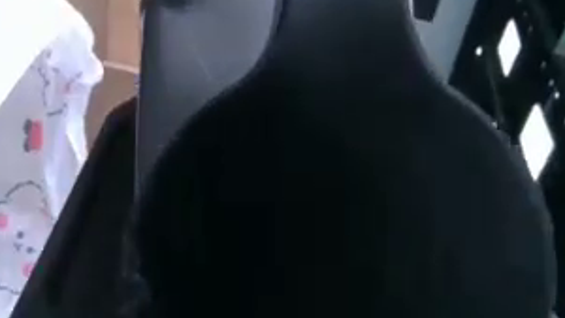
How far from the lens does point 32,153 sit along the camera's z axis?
0.460m

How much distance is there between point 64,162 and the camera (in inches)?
18.47

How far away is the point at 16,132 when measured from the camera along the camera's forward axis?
17.89 inches

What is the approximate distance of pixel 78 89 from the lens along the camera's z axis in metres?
0.440

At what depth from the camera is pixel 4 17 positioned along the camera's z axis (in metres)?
0.286

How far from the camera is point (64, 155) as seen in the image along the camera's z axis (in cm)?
46.6
